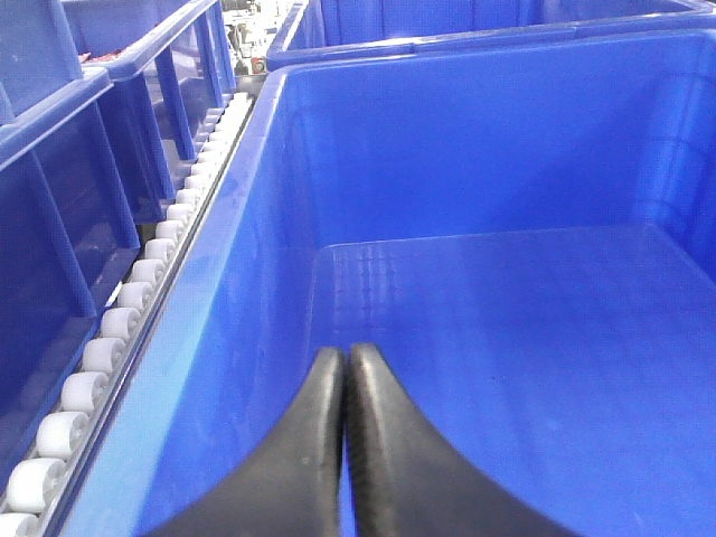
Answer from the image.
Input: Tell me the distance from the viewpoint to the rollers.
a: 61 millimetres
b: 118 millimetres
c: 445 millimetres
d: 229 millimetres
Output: c: 445 millimetres
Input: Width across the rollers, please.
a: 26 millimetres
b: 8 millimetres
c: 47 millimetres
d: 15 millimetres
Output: a: 26 millimetres
